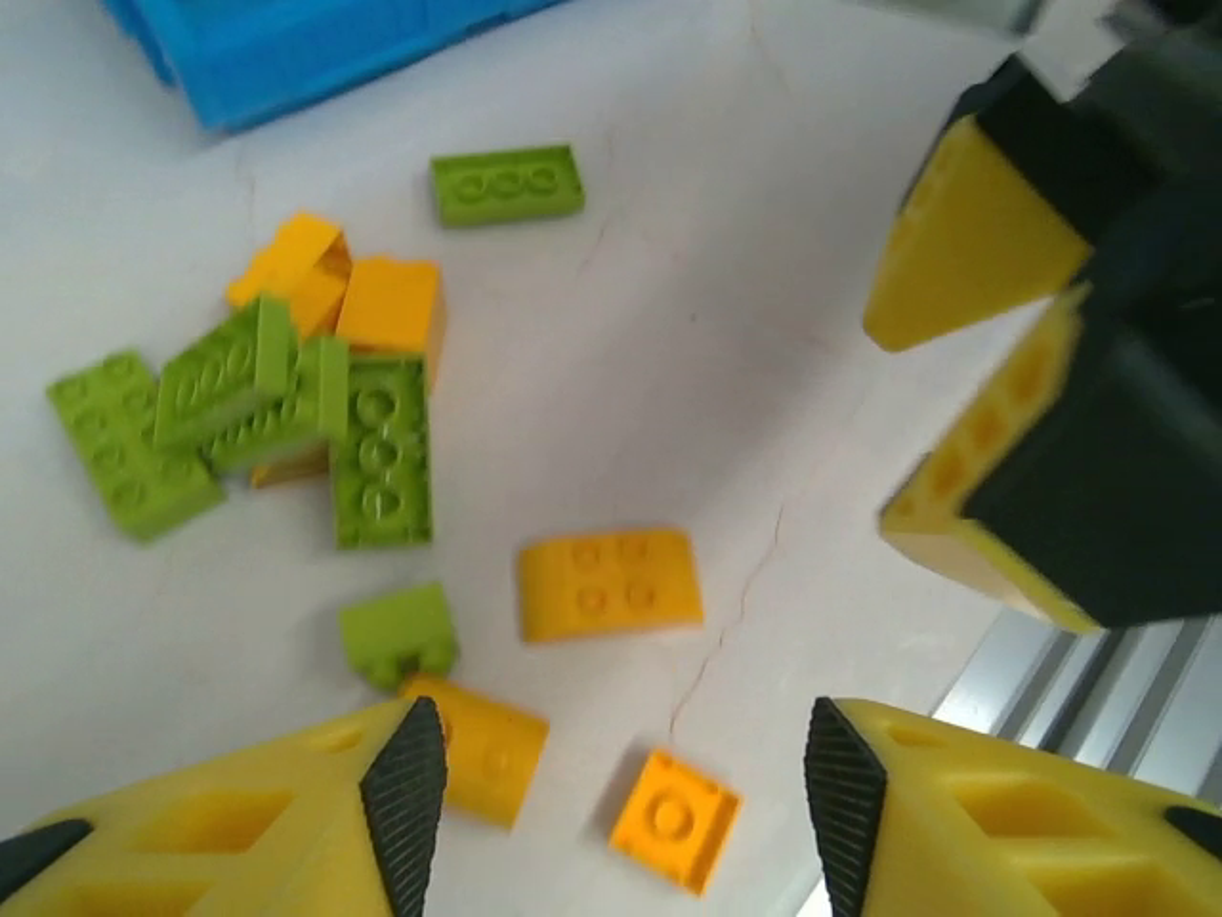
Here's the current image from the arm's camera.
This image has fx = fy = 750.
Prompt: If the orange square lego located at [676, 820] were mistakenly moved to exactly where the small green lego located at [396, 635] is, would it shift to the right or left? Return JSON.
Response: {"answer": "left"}

Prompt: To nest the orange square lego located at [676, 820] onto the small green lego located at [396, 635], which horizontal direction must the orange square lego located at [676, 820] move as the camera sees it: left or right? Return JSON.
Response: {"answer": "left"}

Prompt: Sorting the small green lego located at [396, 635] and the small green brick located at [235, 371] by pixel row counted from the top, smallest first, which ends up first in the list: the small green lego located at [396, 635] or the small green brick located at [235, 371]? Return JSON.
Response: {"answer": "the small green brick"}

